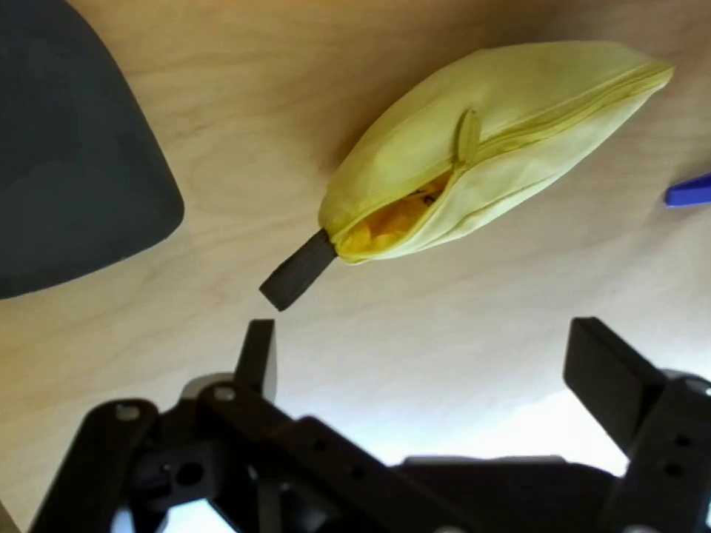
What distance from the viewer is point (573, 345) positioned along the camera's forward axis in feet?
0.526

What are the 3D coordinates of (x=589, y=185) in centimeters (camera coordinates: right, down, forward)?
(15.6, -5.4, 37.5)

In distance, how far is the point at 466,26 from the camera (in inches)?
10.95

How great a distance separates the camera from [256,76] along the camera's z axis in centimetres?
24.7

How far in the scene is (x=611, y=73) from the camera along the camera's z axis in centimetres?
27.4

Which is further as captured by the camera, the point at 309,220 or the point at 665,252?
the point at 665,252

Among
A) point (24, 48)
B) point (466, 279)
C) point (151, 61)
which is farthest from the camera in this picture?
point (466, 279)

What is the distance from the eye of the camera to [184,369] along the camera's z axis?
1.037 feet

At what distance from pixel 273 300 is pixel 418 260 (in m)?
0.154

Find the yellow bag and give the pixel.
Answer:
(497,149)

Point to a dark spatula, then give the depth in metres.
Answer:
(24, 162), 0.197 metres

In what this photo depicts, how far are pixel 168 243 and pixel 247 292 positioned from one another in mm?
56

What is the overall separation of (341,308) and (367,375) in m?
0.068

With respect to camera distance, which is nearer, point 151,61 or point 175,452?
point 175,452

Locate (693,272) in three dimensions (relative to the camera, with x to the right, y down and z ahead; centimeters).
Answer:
(28.6, 0.5, 48.1)

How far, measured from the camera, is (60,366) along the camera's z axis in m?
0.281

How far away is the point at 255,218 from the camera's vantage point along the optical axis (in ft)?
0.933

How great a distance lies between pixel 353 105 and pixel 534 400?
0.332m

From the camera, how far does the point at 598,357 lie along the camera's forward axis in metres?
0.145
